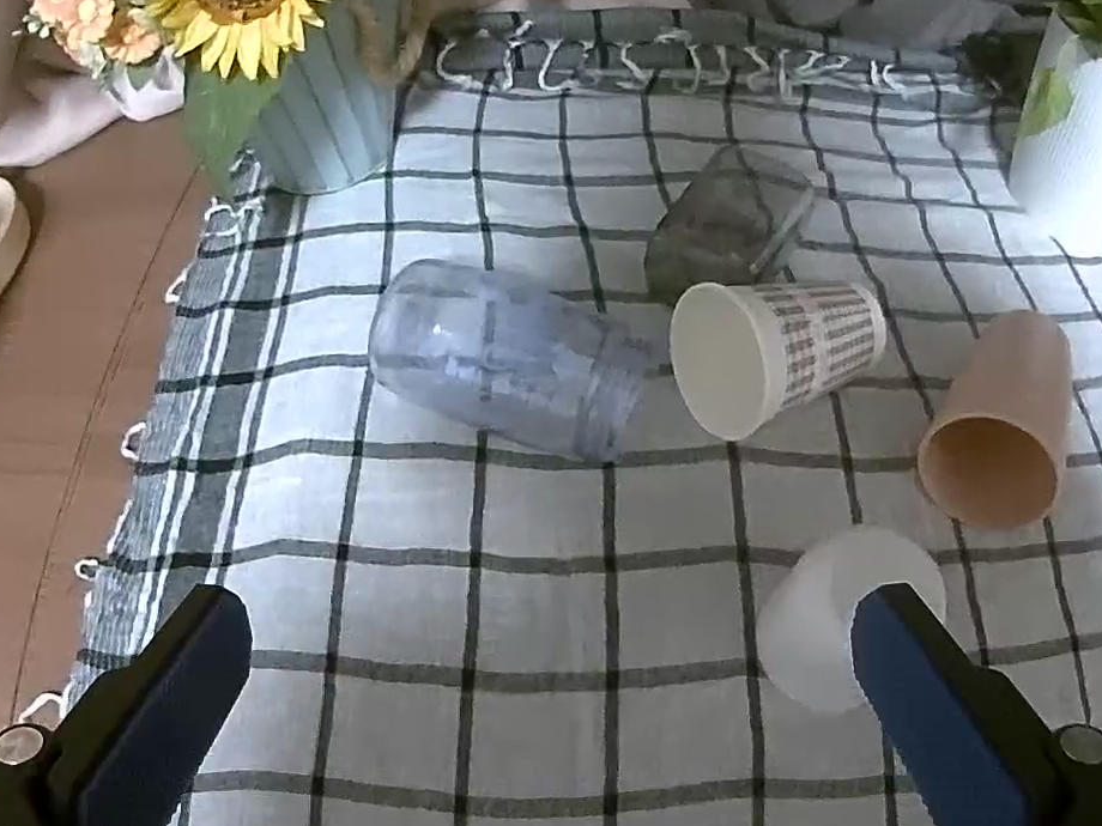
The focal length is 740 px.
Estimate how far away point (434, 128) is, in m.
0.516
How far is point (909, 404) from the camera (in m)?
0.372
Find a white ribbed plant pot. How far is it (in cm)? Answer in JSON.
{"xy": [1088, 176], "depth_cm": 40.4}
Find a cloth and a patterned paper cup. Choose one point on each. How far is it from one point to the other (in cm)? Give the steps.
Cloth: pixel (509, 793), depth ≈ 26.2 cm
Patterned paper cup: pixel (762, 350), depth ≈ 30.5 cm
Offset across the image ≈ 20.8 cm
Depth offset = 30.5 − 26.2 = 4.3 cm
Distance = √(offset across the image² + depth offset²) = √(20.8² + 4.3²) = 21.2 cm
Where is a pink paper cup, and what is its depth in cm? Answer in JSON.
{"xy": [994, 441], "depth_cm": 34.2}
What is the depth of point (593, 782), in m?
0.265
